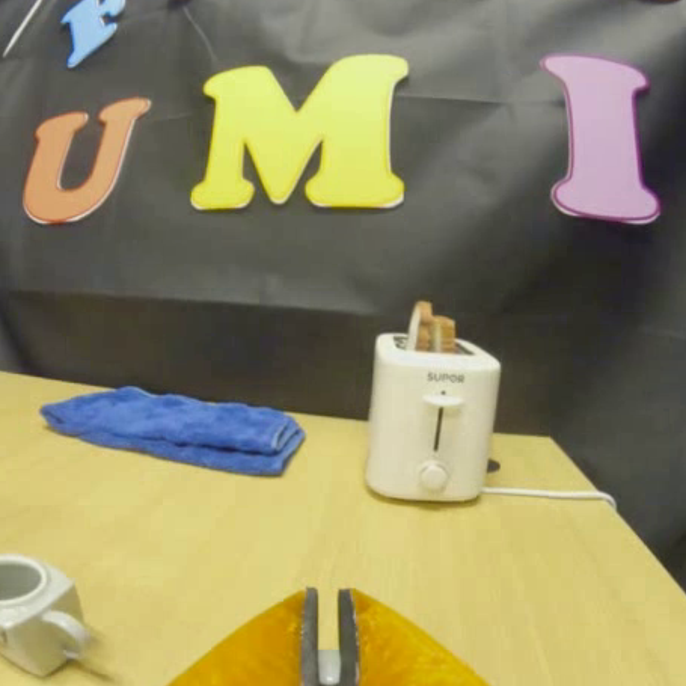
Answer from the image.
Does the left side of the frame lie nearer to the blue towel @ x=234, y=437 than the right side does?
=> yes
If the blue towel @ x=234, y=437 were nudged toward the picture's centre line, which way would it travel, right or left?
=> right
